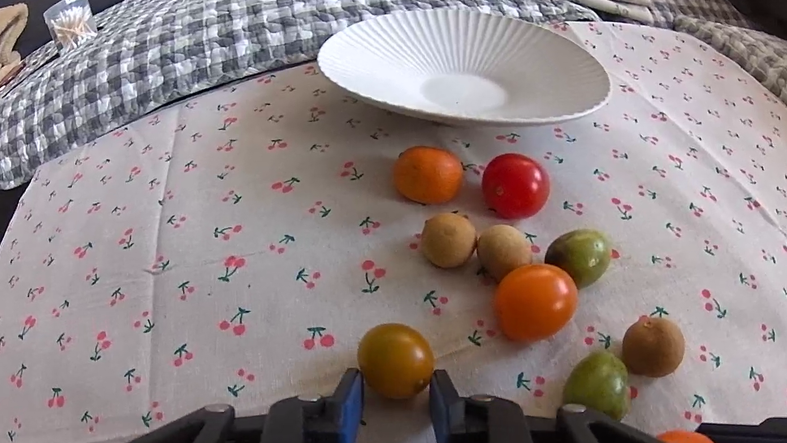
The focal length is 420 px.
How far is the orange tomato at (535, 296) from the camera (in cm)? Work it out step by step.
Actual span ≈ 3.2 cm
Edges: (535, 264), (535, 340)
Span in the image = 340 - 264 = 76 px
Distance = focal length * actual span / span in the image = 420 * 3.2 / 76 = 17.7 cm
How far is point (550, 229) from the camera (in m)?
0.22
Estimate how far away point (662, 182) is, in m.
0.24
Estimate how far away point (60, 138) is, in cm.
31.7
